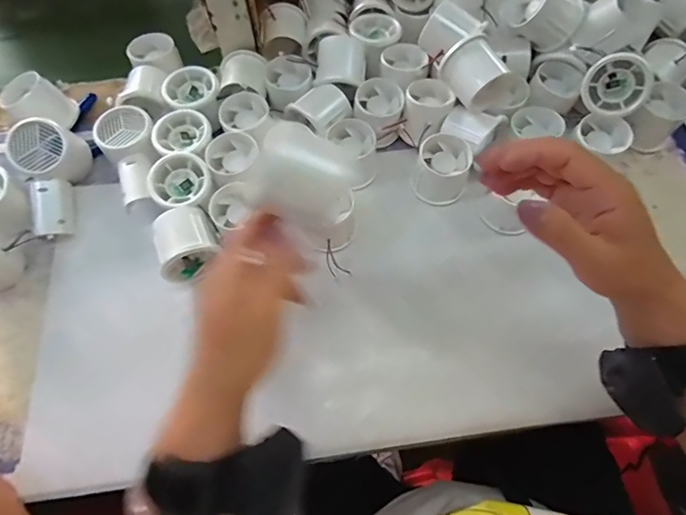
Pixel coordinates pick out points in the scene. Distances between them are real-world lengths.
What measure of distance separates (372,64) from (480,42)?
127mm

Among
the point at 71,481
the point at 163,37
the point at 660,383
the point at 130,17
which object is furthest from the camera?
the point at 130,17

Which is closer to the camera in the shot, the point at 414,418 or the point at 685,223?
the point at 414,418

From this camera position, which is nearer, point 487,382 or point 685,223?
point 487,382

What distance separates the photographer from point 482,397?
16.00 inches

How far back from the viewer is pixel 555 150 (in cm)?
26.5

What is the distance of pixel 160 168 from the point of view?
0.431 meters

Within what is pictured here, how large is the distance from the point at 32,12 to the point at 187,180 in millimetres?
443

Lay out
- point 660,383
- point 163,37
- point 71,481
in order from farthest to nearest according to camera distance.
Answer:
1. point 163,37
2. point 71,481
3. point 660,383

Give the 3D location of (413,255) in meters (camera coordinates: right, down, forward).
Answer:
(0.071, -0.003, 0.452)

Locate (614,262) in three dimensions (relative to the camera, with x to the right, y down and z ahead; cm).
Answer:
(16.0, 0.3, 26.6)

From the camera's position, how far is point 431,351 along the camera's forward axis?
1.388 ft

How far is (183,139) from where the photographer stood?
45.7 centimetres

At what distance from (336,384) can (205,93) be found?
33.2cm

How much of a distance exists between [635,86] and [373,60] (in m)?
0.261

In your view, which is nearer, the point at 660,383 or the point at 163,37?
the point at 660,383

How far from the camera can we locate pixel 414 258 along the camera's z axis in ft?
1.479

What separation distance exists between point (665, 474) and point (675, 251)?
0.687 ft

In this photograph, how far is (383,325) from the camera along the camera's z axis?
0.430 metres

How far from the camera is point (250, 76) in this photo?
1.625ft

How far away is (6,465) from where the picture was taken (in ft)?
1.247

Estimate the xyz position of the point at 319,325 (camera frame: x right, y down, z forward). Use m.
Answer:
(-0.022, 0.062, 0.416)

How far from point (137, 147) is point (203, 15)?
0.149 m
